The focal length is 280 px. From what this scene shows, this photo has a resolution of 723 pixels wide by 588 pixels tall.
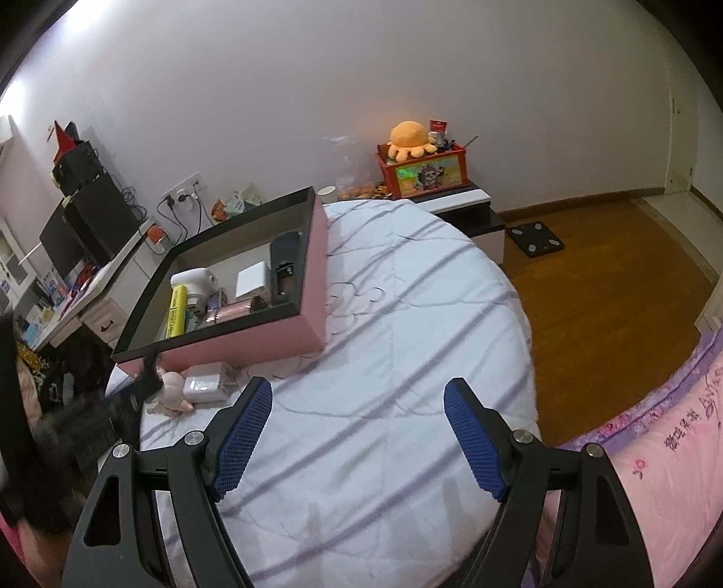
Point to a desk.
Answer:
[91,290]

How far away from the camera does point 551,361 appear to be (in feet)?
2.71

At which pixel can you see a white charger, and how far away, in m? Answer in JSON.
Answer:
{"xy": [206, 387], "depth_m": 0.228}

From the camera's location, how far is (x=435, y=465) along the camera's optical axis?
148 millimetres

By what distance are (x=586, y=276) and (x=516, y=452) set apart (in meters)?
1.42

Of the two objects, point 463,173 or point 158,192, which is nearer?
point 463,173

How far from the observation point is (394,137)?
91.2 centimetres

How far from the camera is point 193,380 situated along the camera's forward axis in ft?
0.78

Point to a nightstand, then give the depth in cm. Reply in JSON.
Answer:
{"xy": [457, 204], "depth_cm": 91.5}

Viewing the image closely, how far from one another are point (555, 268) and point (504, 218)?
0.43 meters

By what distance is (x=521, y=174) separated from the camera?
1.17 metres

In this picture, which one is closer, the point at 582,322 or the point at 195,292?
the point at 195,292

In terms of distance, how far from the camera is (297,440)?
0.19 metres

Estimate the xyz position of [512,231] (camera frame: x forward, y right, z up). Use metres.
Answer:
(1.298, 0.842, 0.424)

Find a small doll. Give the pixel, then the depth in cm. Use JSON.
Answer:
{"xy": [170, 389], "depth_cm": 22.4}

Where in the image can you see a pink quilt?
(669,448)

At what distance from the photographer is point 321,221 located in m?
0.35

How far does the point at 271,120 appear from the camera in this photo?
0.92 meters

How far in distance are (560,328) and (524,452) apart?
1125 mm

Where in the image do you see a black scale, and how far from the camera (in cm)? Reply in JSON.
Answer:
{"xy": [536, 239], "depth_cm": 121.7}

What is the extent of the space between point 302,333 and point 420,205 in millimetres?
883

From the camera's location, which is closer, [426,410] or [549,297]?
[426,410]

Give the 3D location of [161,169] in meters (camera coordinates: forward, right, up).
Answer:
(0.960, -0.923, 0.665)
